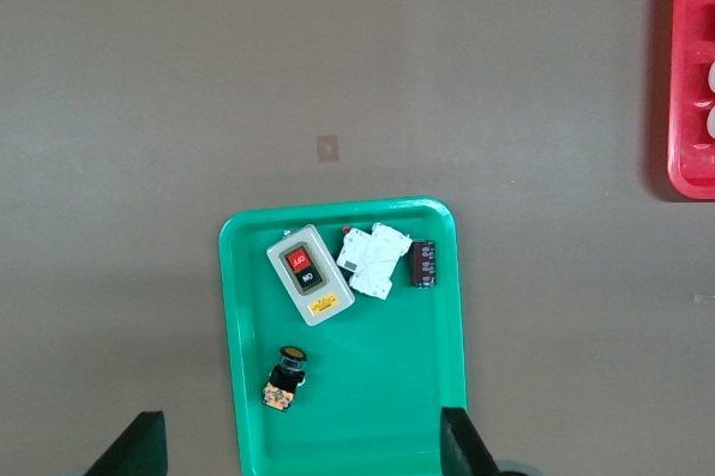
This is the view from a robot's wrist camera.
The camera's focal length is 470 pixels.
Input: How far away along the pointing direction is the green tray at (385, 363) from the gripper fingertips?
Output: Roughly 37.7 centimetres ahead of the tips.
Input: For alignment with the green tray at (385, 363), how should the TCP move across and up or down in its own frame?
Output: Move 7.0 centimetres to the right and 11.5 centimetres down.
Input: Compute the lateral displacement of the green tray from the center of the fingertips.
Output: Around 7.0 centimetres to the right.
